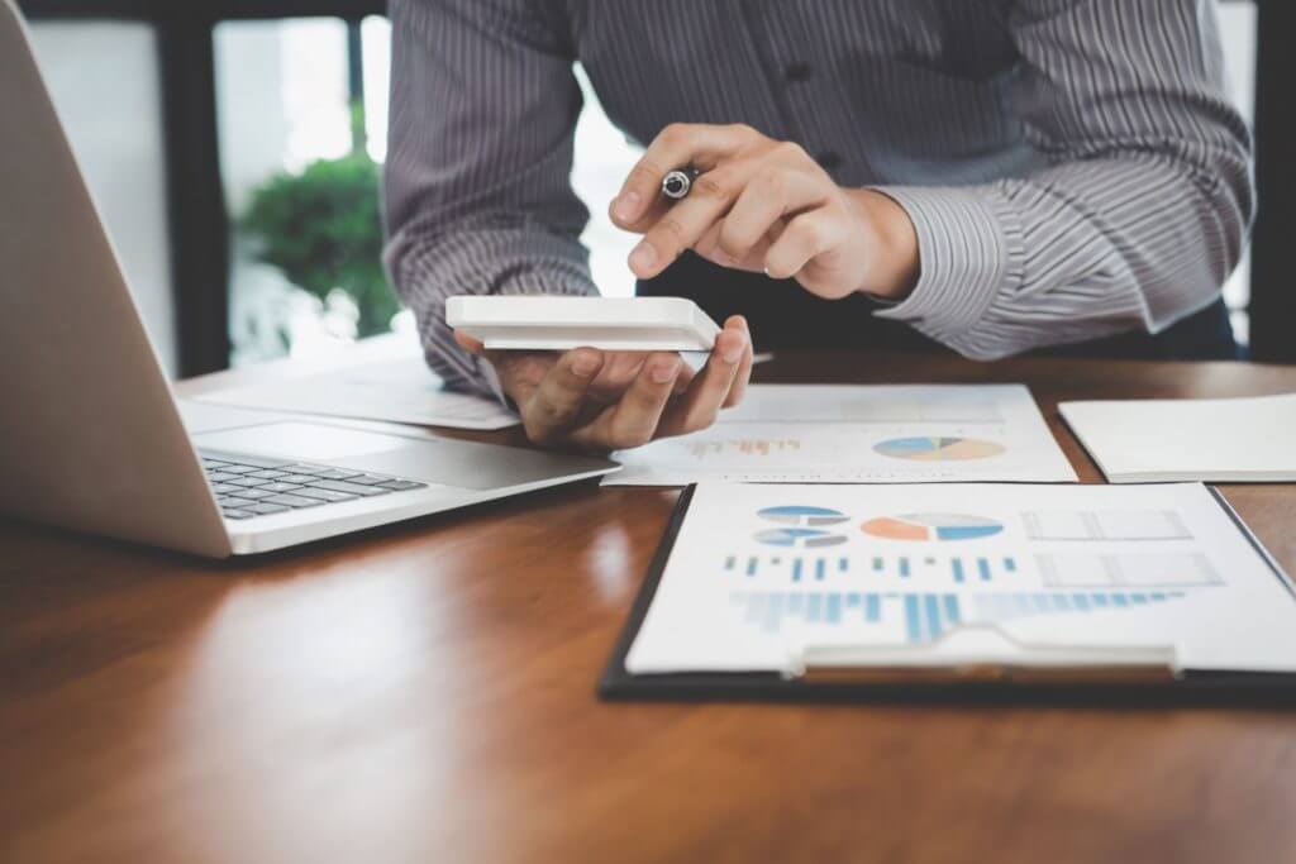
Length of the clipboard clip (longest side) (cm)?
13.1
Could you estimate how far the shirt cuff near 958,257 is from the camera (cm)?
104.8
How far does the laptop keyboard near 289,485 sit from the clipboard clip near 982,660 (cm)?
34.8
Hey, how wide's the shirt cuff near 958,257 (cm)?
9.4
